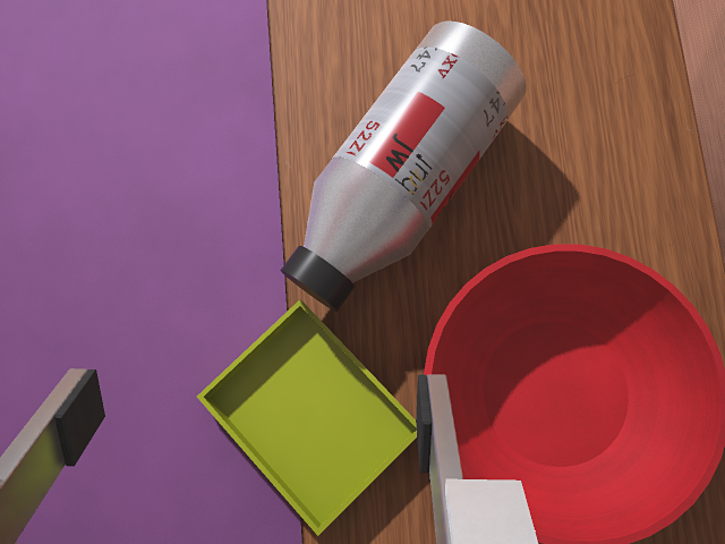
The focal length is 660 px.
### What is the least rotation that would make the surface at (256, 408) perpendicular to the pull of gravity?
about 0°

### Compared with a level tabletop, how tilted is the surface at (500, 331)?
about 33°

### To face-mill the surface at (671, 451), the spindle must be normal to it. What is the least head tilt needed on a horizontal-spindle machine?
about 37°

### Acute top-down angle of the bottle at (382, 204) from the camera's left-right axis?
about 54°

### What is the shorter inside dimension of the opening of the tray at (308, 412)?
about 5.7 cm

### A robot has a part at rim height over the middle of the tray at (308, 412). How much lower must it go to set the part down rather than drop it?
about 1.0 cm

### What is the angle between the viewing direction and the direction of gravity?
about 13°

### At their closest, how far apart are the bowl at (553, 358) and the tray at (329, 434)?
about 1.0 cm

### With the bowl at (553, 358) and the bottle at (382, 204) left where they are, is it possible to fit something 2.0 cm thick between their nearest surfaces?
yep

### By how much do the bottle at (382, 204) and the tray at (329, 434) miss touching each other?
about 0.4 cm

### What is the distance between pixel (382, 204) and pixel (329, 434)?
about 10.5 cm

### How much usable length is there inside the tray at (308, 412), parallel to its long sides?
about 7.4 cm

